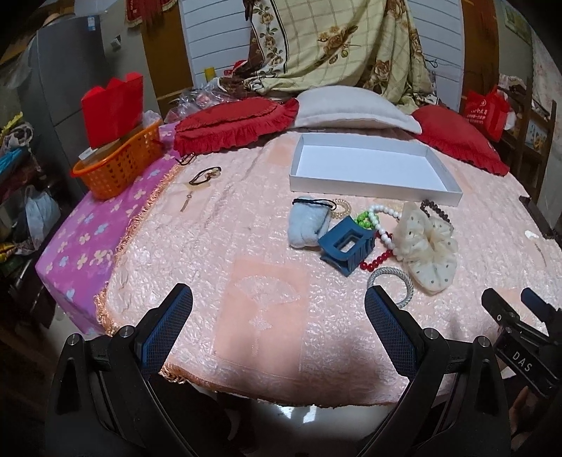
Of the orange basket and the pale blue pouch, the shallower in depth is the pale blue pouch.
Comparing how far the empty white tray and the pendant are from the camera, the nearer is the empty white tray.
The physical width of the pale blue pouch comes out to 6cm.
